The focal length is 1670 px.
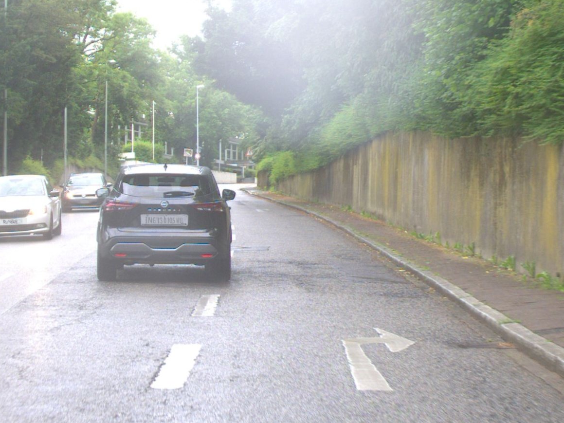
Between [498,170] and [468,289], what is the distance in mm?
6304

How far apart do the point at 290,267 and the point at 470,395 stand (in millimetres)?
14954

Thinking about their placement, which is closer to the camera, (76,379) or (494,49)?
(76,379)

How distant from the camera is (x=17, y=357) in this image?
1343 centimetres

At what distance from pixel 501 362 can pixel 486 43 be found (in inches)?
416

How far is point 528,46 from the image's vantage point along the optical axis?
20787 millimetres

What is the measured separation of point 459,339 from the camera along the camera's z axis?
15515 mm

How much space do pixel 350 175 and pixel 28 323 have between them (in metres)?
46.6

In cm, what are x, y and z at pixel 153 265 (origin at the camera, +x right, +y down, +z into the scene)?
(-168, 70, 2174)

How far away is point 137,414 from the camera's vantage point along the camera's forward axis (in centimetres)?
1035

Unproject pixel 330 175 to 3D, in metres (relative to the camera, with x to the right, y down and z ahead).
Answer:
(2.10, -1.52, 71.97)

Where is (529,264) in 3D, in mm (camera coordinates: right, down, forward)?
(3395, 715, 23013)

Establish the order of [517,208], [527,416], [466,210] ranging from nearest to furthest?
1. [527,416]
2. [517,208]
3. [466,210]

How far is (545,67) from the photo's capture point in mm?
20272

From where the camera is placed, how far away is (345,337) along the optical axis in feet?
50.6

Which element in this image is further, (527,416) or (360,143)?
(360,143)

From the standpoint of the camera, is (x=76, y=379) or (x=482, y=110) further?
(x=482, y=110)

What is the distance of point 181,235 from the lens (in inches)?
852

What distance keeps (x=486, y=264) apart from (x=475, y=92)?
3.72m

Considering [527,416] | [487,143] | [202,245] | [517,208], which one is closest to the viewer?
[527,416]

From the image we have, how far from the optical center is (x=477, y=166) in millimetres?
28785

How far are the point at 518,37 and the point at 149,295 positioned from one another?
666 cm

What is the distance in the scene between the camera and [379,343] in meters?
14.9
